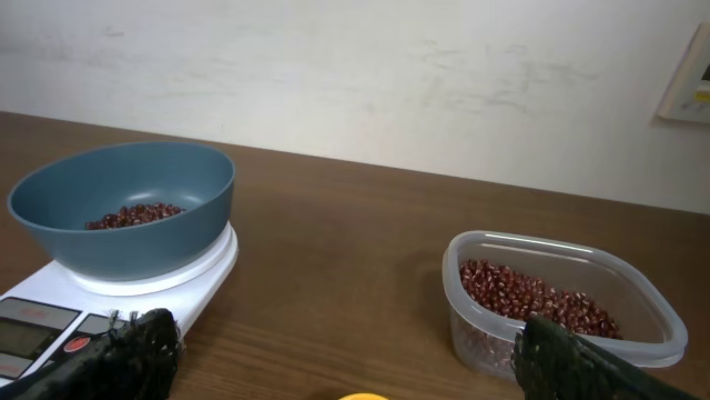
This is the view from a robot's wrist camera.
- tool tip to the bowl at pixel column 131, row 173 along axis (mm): 278
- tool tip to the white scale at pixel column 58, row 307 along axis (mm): 148
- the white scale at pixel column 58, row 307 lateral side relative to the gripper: left
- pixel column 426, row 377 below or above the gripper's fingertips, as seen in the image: below
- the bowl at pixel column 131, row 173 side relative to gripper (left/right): left
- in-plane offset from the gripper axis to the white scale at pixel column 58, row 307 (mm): 234 left and 124 down
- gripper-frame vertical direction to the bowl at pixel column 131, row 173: down
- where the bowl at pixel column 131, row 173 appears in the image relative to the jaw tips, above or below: above
